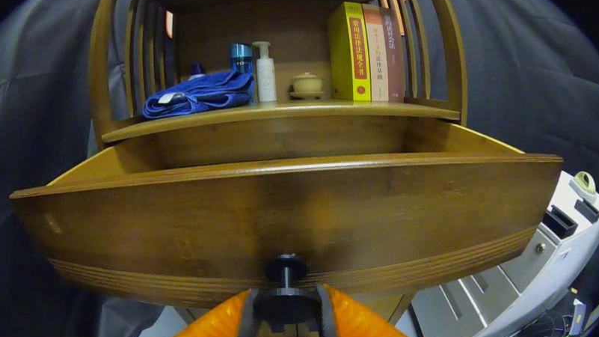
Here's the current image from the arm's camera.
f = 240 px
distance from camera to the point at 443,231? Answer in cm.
Close to 15.6cm.
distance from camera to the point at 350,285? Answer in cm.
Close to 15.9cm.
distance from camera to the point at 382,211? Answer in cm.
Close to 14.4cm.
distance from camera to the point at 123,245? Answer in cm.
Close to 13.9cm.
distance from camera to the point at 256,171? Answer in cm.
Close to 12.9cm.
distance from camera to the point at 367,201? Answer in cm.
Close to 14.1cm.
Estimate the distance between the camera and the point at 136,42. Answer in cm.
Depth: 39.0cm.
